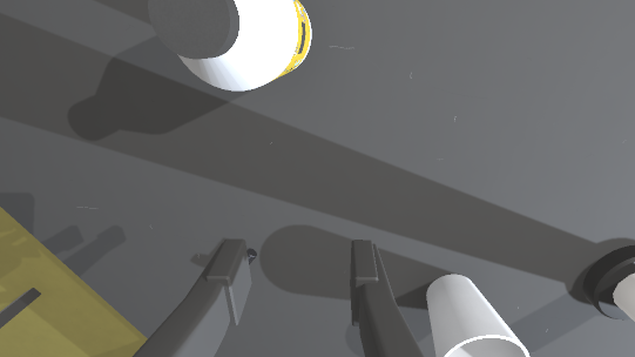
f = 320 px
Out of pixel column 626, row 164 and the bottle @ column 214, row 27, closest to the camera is the bottle @ column 214, row 27.
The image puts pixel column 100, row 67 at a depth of 0.29 m.
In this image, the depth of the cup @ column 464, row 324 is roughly 0.28 m.
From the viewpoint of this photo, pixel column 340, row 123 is 0.30 m away.
